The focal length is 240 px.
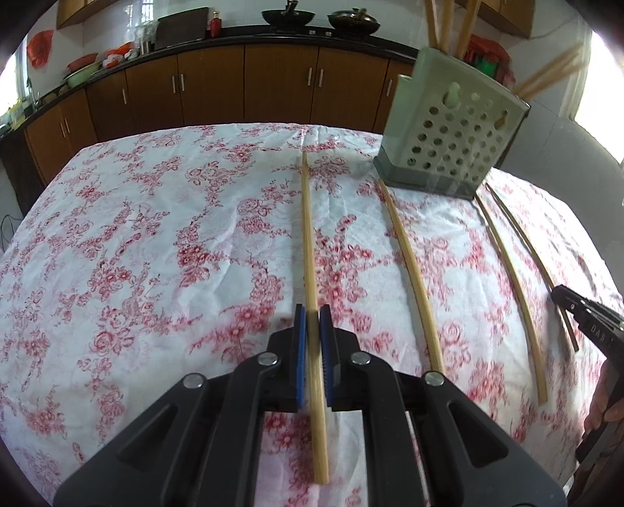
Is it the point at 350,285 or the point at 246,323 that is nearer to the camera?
the point at 246,323

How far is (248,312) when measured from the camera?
128 mm

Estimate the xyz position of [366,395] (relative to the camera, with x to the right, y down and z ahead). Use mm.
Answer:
(16, 41, 60)

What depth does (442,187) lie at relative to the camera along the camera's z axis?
22.4cm

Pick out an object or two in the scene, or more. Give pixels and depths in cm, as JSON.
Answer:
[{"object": "pale green perforated utensil holder", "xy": [452, 129], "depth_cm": 16.8}, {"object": "floral tablecloth", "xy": [136, 233], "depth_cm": 15.1}]

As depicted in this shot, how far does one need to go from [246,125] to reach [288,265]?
234 millimetres

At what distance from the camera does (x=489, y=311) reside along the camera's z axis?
5.62 inches

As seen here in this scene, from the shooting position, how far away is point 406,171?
21.2 cm

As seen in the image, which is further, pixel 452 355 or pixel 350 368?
pixel 452 355

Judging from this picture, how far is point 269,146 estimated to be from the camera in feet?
0.809

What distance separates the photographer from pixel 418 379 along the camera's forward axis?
0.067 metres

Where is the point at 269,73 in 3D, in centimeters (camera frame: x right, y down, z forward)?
(-21.1, -93.6, 96.8)

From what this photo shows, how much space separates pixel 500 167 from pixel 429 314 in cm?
206.1

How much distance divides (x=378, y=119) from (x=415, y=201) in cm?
127.1

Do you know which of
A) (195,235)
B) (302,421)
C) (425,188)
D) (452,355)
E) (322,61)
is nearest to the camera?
(302,421)

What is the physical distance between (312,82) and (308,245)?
1249 millimetres

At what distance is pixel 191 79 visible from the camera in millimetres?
920

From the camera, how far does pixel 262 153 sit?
0.235 m
